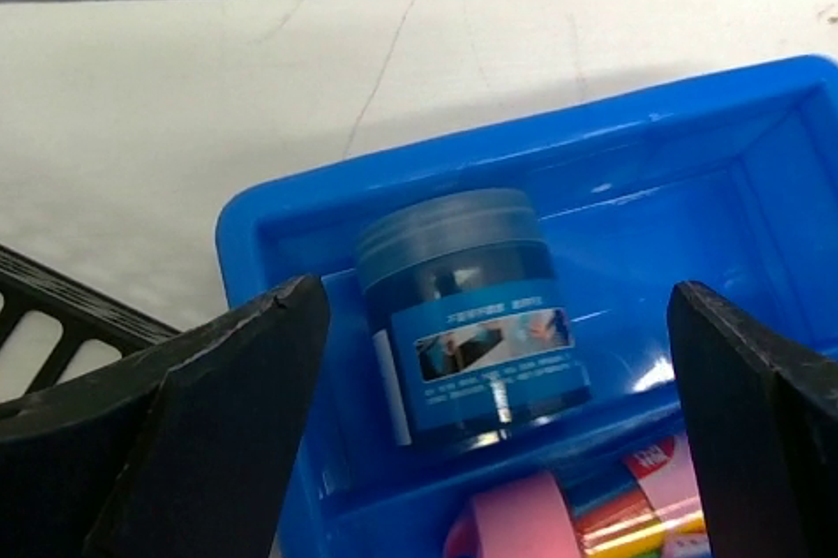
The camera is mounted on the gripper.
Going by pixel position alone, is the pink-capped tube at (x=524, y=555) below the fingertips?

yes

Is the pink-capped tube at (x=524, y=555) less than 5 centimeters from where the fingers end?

no

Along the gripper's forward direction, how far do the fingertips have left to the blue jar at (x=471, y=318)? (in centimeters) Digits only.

2.2

